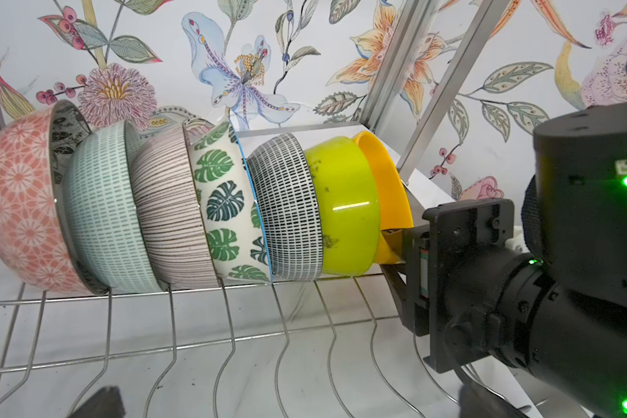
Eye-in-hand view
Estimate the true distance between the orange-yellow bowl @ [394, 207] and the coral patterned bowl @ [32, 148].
8.4 inches

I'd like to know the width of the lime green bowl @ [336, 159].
1.6 inches

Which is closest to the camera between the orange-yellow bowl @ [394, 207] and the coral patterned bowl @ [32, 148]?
the coral patterned bowl

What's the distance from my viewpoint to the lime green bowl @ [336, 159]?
9.2 inches

